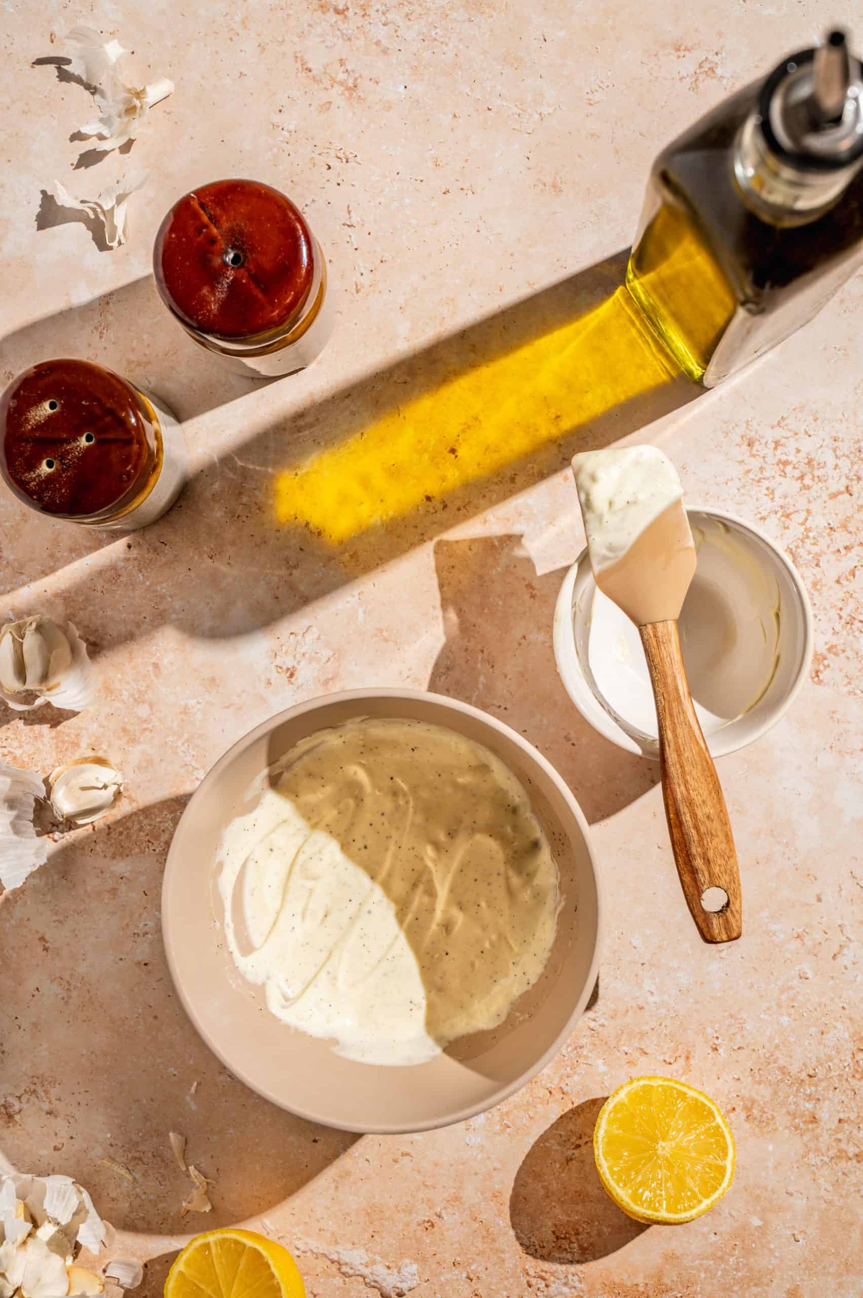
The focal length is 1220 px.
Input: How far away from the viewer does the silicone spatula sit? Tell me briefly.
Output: Estimated at 46.9cm.
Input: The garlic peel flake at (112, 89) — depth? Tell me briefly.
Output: Maybe 52.1cm.
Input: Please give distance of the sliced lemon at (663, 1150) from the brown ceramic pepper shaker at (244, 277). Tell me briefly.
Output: Close to 38.3cm.
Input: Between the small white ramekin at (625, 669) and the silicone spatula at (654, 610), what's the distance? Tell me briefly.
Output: Best guess: 5.1cm.
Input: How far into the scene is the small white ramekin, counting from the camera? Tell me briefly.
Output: Looks like 51.4cm.
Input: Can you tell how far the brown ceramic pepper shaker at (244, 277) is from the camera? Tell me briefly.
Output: Looks like 45.7cm.
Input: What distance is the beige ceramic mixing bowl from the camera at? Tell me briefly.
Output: The depth is 49.0cm.
